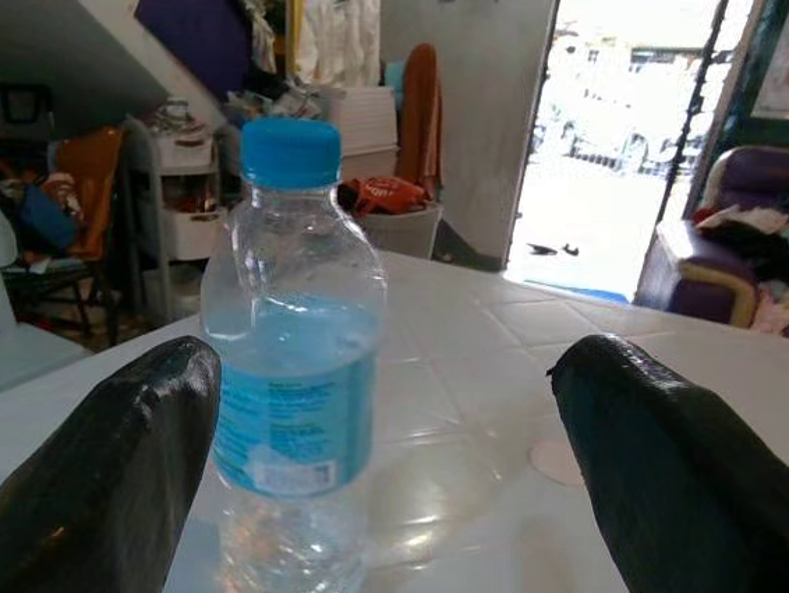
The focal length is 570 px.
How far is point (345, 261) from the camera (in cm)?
17.8
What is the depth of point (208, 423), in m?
0.092
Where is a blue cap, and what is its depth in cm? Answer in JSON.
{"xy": [292, 154], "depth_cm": 16.8}
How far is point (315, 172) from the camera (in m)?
0.173
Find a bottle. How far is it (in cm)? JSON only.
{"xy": [294, 282], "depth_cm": 17.1}
